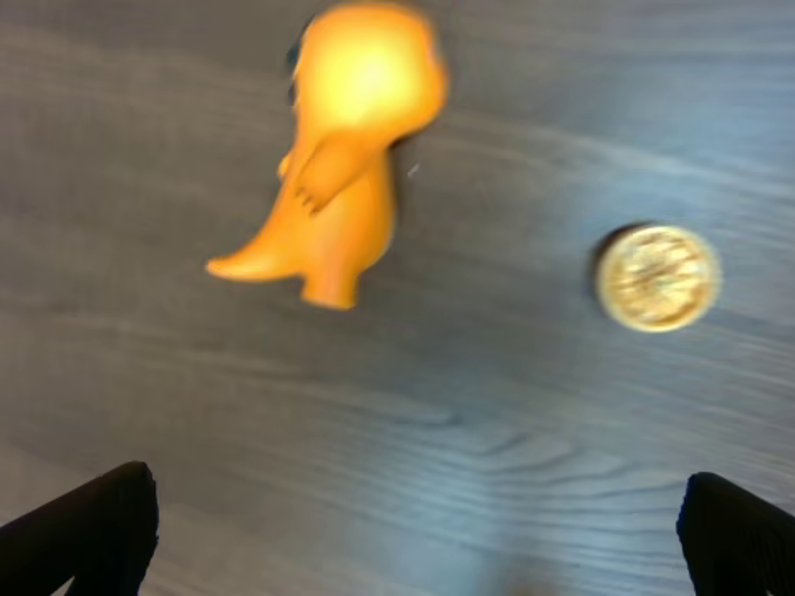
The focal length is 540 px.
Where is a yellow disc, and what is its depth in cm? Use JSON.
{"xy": [658, 267], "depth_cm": 24.8}
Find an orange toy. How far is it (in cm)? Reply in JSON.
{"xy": [371, 75], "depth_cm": 22.6}
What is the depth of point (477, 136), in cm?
27.7
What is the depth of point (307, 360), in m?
0.32
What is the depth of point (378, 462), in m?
0.32
